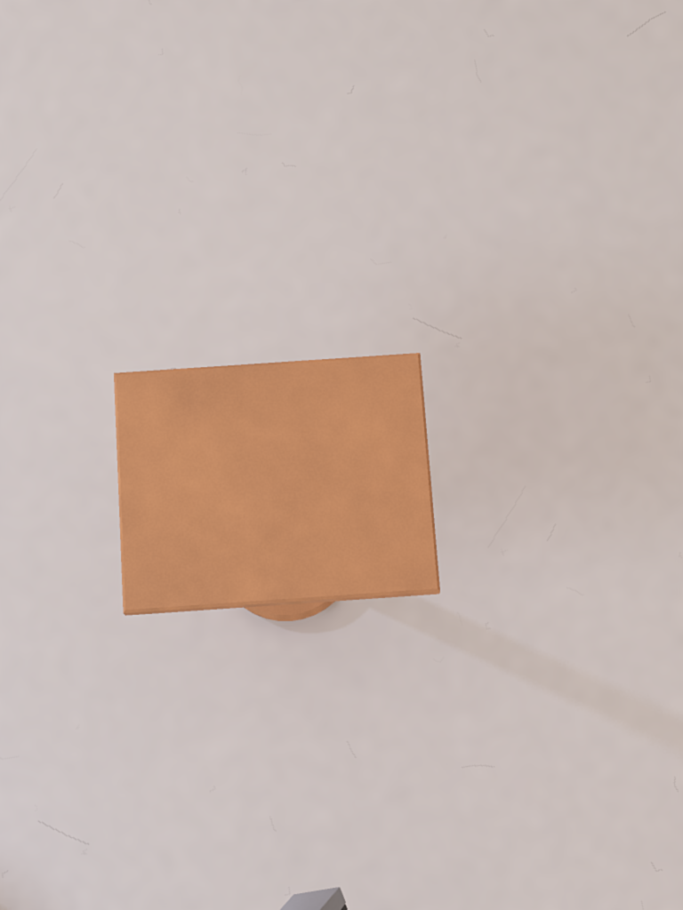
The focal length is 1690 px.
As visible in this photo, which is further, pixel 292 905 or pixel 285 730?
pixel 285 730

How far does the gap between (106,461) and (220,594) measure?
0.593ft

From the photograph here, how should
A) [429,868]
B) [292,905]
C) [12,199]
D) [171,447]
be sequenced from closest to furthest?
[292,905]
[171,447]
[429,868]
[12,199]

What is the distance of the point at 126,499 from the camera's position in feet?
2.009

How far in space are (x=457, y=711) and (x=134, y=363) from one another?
0.216 m

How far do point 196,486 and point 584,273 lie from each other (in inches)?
10.23

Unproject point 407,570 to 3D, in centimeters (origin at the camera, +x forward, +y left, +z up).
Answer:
(60.7, -2.4, -4.2)

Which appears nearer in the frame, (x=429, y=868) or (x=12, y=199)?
(x=429, y=868)

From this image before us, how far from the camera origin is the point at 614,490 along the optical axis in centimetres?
76.5

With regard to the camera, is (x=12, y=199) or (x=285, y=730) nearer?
(x=285, y=730)

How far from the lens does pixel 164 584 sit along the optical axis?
1.986 feet

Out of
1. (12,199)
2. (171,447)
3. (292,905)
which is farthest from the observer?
(12,199)

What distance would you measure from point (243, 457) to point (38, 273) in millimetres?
219

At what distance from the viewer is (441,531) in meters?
0.760

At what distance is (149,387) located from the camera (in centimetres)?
62.3

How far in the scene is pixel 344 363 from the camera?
2.050 feet

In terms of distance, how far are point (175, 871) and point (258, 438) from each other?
0.217m

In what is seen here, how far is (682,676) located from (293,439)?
0.769 ft

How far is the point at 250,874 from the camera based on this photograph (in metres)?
0.725

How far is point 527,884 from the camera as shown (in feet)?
2.375

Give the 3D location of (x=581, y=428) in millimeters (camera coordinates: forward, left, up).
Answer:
(771, -109, 12)

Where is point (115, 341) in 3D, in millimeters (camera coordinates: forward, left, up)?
(780, 104, 52)

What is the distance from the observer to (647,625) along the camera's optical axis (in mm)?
750
